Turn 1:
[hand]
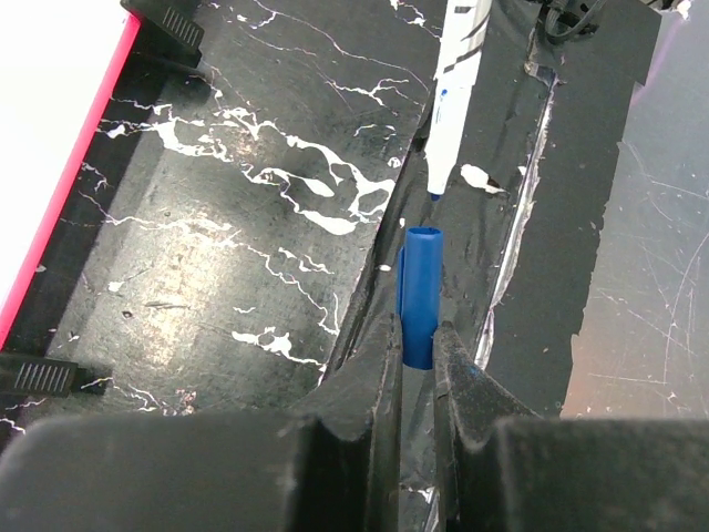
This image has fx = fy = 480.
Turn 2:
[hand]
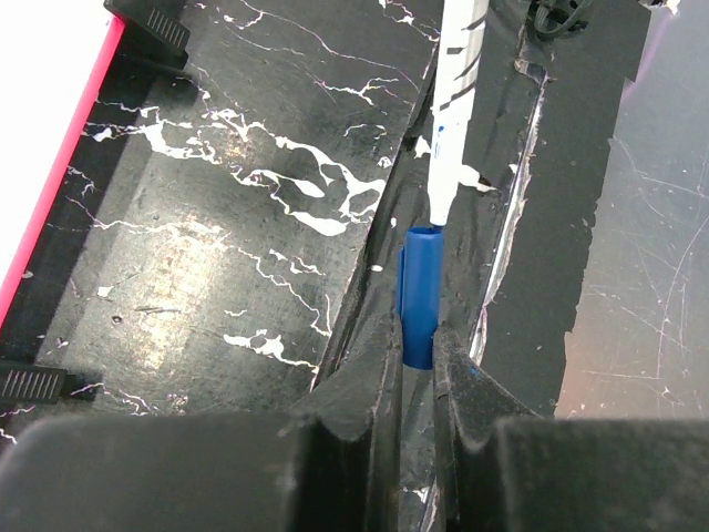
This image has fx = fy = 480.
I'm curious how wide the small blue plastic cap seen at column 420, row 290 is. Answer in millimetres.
12 mm
